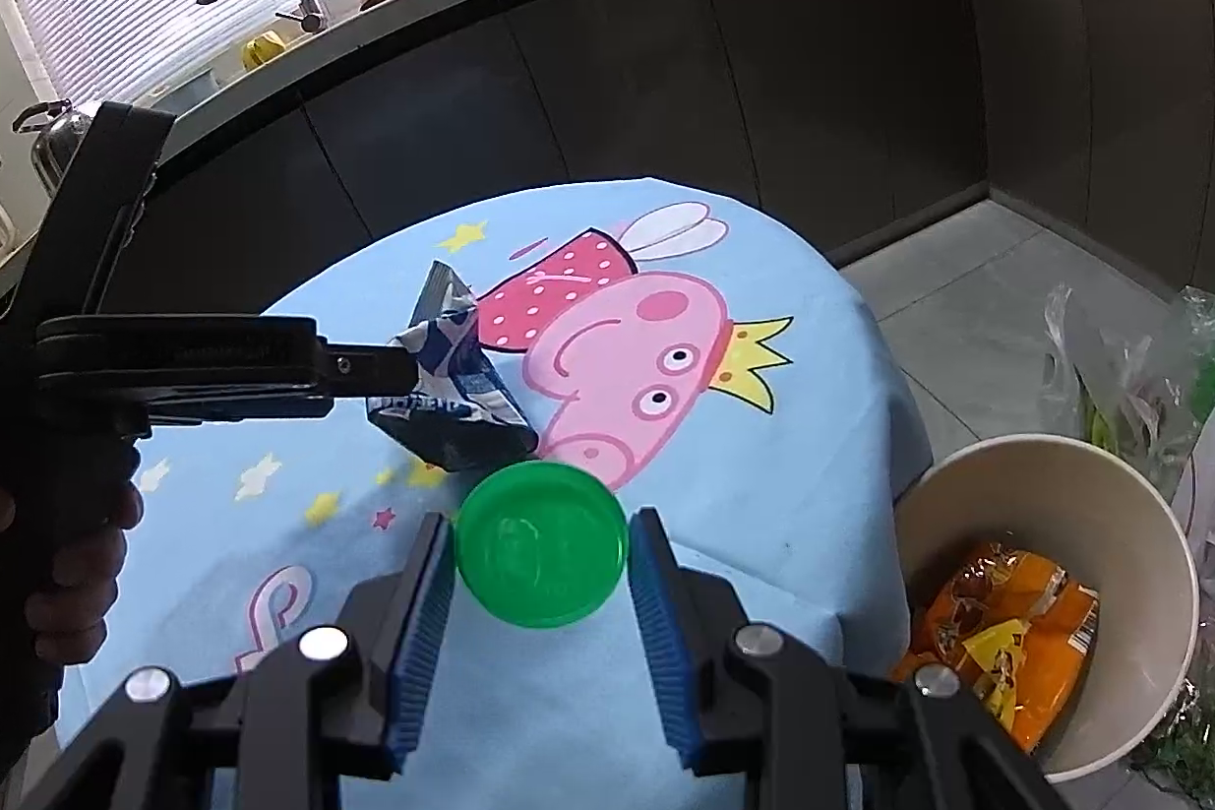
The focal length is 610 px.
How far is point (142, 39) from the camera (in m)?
1.094
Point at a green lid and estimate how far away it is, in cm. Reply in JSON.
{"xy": [539, 535], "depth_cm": 12.6}
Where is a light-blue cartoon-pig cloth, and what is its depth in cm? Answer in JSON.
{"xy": [544, 806], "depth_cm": 14.5}
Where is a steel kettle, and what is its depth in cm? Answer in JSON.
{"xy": [63, 127], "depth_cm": 93.0}
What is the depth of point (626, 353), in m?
0.299
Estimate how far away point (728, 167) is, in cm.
101.8
